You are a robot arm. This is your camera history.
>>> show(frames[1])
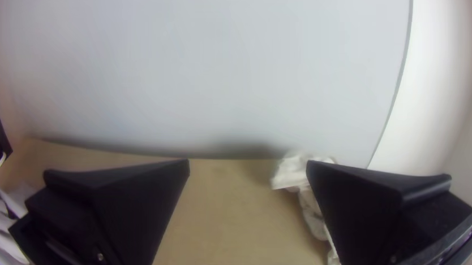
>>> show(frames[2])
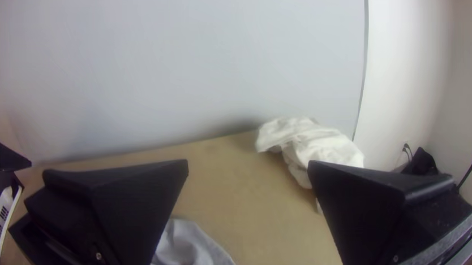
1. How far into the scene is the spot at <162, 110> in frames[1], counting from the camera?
0.548 meters.
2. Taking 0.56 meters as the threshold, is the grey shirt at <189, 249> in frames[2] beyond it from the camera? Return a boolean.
False
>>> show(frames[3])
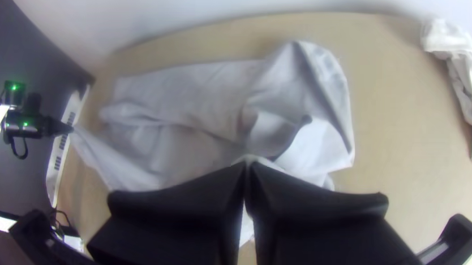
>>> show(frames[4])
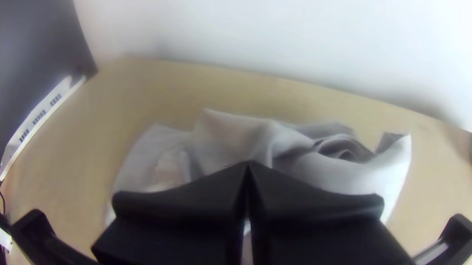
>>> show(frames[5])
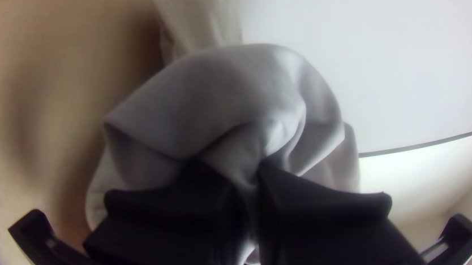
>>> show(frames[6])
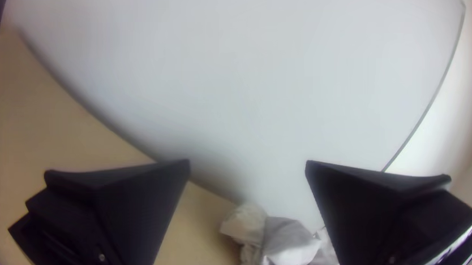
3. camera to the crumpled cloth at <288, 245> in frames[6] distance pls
The crumpled cloth at <288, 245> in frames[6] sits about 0.271 meters away.
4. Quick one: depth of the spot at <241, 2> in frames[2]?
The spot at <241, 2> in frames[2] sits about 0.457 meters away.
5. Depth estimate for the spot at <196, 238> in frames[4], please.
I'd estimate 0.039 meters.
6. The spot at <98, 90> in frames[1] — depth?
Estimated at 0.501 meters.
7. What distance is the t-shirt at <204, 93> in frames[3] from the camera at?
I'd say 0.325 meters.
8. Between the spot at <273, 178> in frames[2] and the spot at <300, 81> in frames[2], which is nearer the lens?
That's the spot at <273, 178> in frames[2].
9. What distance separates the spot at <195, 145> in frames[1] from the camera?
Roughly 0.617 meters.
